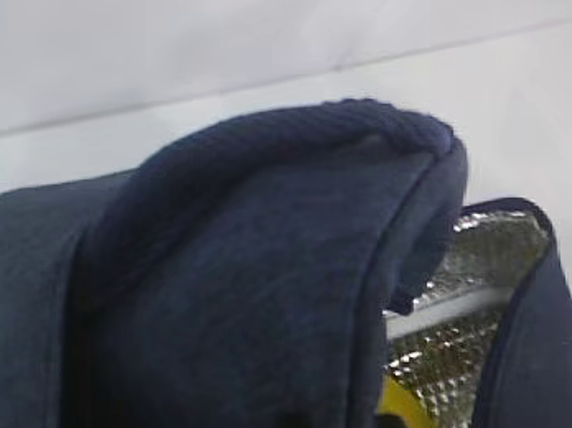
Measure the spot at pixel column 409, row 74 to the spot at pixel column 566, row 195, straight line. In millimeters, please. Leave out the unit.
132
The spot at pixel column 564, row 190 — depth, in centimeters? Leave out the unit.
53.0
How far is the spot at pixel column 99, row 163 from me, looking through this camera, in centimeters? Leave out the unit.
38.6
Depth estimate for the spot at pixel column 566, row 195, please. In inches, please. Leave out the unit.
20.8
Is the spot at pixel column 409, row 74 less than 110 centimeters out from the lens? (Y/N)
Y.
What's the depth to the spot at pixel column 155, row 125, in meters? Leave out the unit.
0.409
